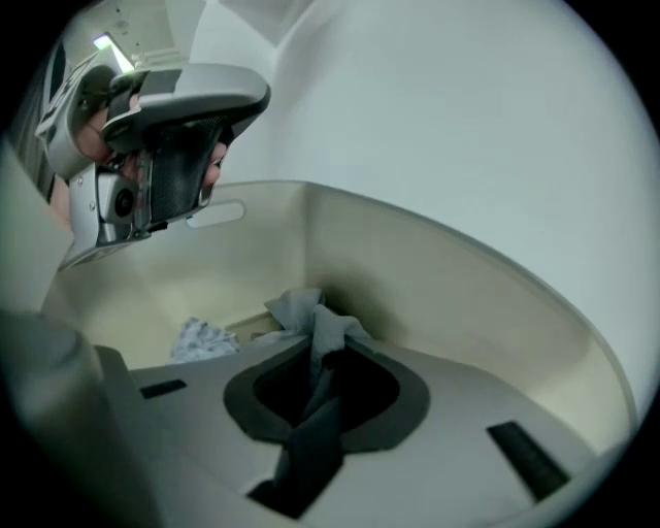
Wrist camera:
From the look of it, point [336, 154] is 32.3 centimeters from the camera.
From the look of it, point [319, 126] is 29.7 centimeters from the camera.
From the look of it, point [201, 188] is 9.2 centimeters from the camera.
